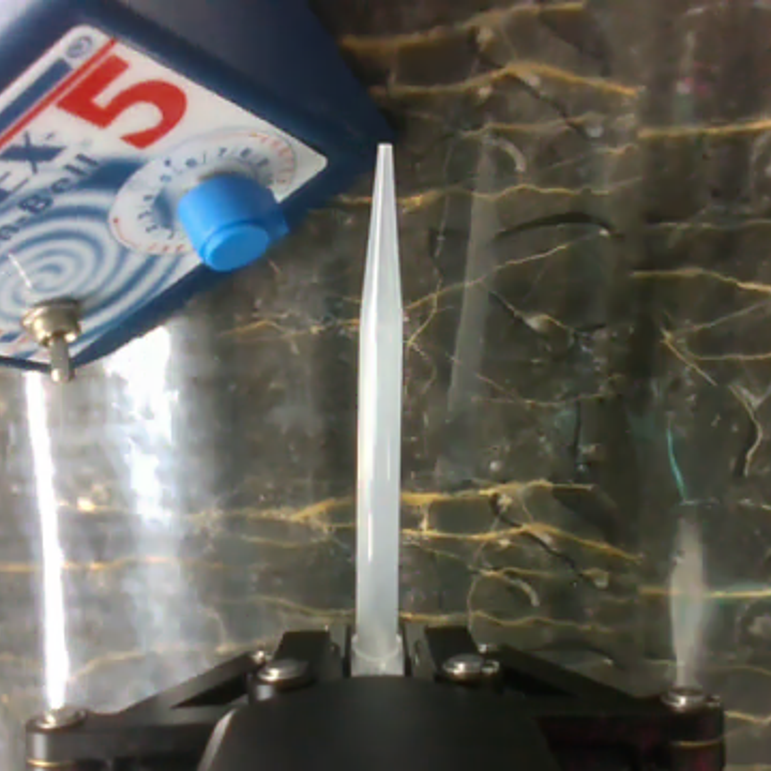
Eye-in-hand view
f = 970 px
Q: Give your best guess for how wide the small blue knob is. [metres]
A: 0.022 m
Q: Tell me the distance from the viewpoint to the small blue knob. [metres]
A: 0.229 m
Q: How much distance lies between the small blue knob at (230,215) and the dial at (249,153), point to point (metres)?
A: 0.017 m
